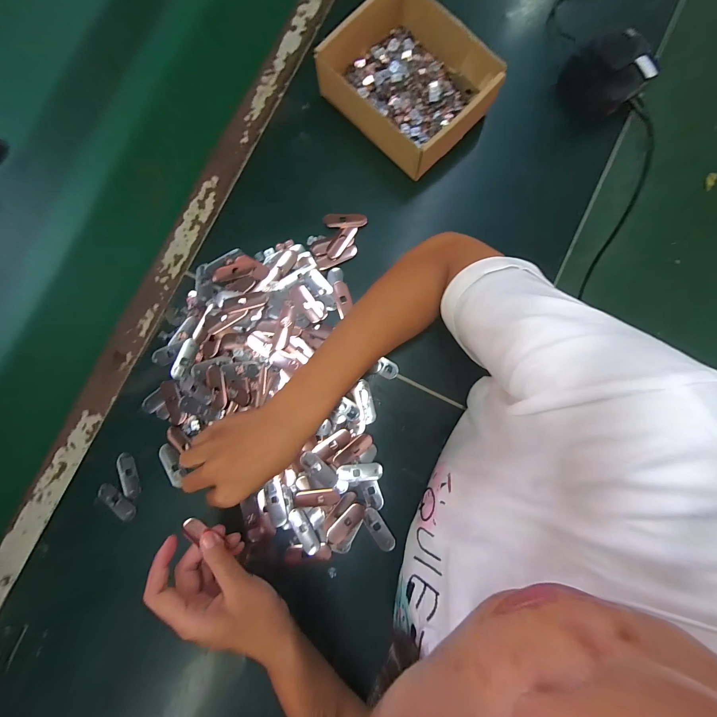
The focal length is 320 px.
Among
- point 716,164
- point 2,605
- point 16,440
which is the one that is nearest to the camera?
point 2,605

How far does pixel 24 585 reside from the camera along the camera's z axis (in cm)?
35.2

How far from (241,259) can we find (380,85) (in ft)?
0.900

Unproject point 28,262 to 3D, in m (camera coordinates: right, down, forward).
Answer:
(-0.444, -0.129, 0.428)

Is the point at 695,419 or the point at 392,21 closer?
the point at 695,419

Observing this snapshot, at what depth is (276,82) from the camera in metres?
0.402

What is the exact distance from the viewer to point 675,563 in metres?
0.129

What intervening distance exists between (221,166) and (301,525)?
0.434 m

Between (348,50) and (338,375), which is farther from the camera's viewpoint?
(348,50)

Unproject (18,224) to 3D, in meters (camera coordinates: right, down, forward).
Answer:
(-0.458, -0.181, 0.428)

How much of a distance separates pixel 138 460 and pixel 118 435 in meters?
0.038

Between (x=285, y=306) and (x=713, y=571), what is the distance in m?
0.358

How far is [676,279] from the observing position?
1.162 meters

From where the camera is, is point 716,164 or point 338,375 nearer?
point 338,375

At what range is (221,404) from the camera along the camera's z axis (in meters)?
0.351

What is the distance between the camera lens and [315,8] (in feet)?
1.342

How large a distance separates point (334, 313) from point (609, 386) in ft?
0.897

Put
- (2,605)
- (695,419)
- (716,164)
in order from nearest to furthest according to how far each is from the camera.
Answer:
(695,419), (2,605), (716,164)

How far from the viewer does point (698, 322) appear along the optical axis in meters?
1.166

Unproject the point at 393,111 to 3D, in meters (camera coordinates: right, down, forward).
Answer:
(0.043, -0.302, 0.388)

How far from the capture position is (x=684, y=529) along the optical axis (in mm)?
129

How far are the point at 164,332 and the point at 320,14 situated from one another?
1.484 ft

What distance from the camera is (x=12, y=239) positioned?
16.57 inches
